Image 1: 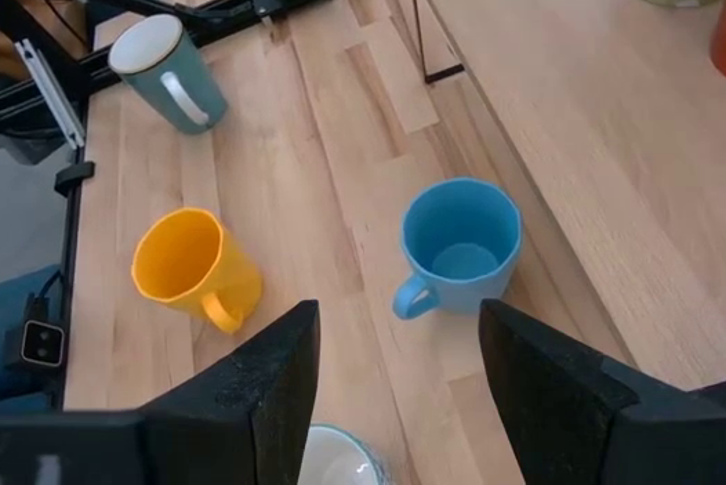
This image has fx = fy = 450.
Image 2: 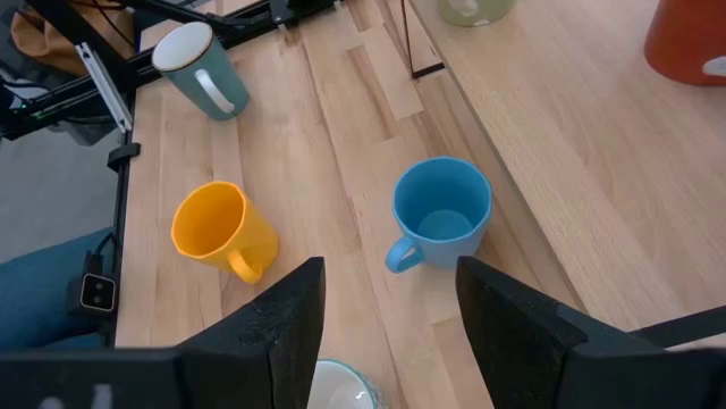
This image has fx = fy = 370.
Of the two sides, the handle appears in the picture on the left.
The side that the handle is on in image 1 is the left.
